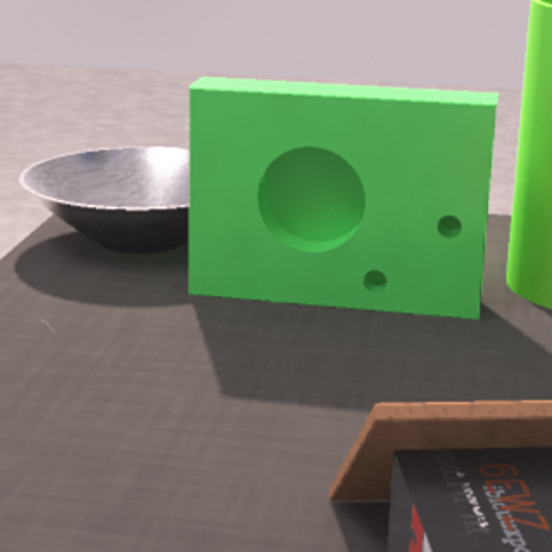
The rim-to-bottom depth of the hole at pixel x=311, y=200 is 0.013m.
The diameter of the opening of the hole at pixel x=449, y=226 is 0.009m.
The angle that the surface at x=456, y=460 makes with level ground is 0°.
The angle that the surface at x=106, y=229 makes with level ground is 41°.
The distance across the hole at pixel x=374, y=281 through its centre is 0.009m.
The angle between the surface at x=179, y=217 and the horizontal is 46°.
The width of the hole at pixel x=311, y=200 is 0.041m.
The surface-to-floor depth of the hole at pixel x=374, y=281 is 0.008m.
